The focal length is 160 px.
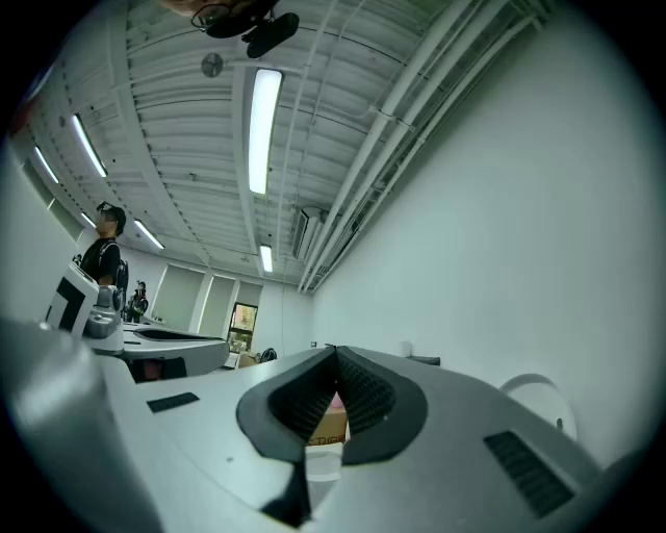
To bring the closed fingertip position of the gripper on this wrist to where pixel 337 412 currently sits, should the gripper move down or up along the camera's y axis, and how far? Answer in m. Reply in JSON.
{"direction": "down", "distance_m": 1.048}

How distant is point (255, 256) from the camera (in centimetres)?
356.4

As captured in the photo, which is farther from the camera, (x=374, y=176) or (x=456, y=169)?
(x=374, y=176)

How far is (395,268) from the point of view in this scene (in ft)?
4.487

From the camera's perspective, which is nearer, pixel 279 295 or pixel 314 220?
pixel 314 220

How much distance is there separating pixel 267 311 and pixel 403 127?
509.6 centimetres

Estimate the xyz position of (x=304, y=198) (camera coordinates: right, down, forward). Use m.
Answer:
(-0.476, -1.037, 2.266)

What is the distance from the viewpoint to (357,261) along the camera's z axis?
224.4cm

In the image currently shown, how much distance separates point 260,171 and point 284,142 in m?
0.488

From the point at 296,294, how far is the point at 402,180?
14.426 ft

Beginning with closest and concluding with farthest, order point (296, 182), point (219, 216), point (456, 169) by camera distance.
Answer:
point (456, 169)
point (296, 182)
point (219, 216)

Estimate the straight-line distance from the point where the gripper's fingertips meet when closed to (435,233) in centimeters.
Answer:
117.3

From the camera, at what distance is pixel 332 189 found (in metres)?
2.115

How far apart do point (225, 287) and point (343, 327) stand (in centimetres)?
430.3

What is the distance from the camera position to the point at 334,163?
1757 mm

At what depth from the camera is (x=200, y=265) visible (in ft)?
14.172

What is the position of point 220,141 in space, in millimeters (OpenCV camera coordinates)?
(-1466, -1593, 1413)

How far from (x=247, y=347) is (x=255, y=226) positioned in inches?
141.56

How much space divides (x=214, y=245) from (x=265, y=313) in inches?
96.59

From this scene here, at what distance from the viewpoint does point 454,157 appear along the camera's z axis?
0.862 metres

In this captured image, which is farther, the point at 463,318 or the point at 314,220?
the point at 314,220

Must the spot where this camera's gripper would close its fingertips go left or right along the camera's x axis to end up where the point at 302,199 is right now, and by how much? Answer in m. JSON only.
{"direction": "left", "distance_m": 0.505}

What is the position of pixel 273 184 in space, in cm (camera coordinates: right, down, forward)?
(-90.0, -117.8, 204.0)

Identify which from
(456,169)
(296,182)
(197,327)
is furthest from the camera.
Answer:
(197,327)

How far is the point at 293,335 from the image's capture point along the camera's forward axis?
4.430 m

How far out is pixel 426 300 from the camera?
96.7 cm

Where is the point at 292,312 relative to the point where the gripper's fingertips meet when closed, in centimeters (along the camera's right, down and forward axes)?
(-132.2, 138.9, 460.4)
